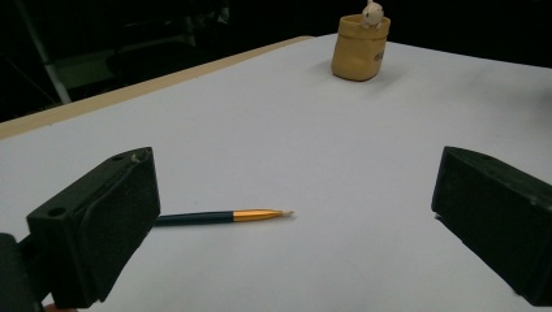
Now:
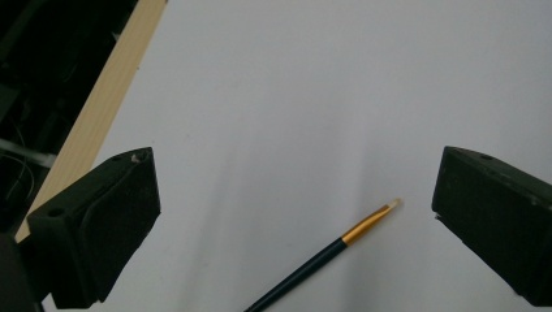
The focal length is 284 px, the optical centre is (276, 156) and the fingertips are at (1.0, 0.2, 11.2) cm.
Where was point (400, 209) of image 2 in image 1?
[291, 219]
